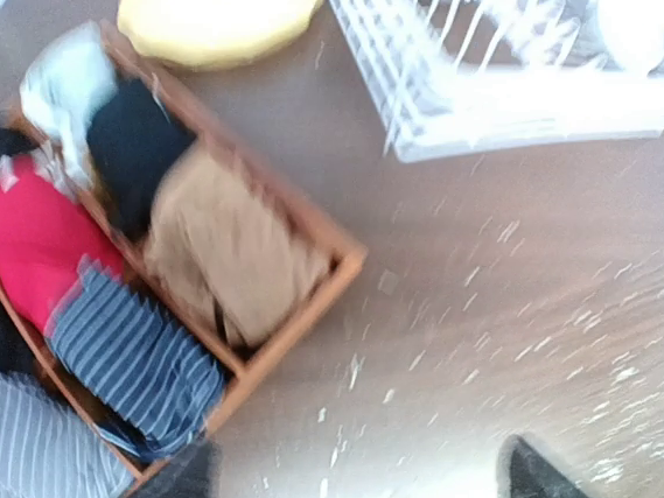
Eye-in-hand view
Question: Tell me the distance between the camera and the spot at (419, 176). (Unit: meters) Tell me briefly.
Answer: It's roughly 0.287 meters from the lens.

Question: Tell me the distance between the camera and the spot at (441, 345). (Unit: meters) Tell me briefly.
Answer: It's roughly 0.252 meters from the lens.

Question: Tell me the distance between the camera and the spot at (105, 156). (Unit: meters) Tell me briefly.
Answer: It's roughly 0.206 meters from the lens.

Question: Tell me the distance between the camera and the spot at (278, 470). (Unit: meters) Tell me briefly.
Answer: It's roughly 0.218 meters from the lens.

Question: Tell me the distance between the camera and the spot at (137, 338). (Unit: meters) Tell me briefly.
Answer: It's roughly 0.174 meters from the lens.

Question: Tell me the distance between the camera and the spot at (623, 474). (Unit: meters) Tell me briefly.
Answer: It's roughly 0.232 meters from the lens.

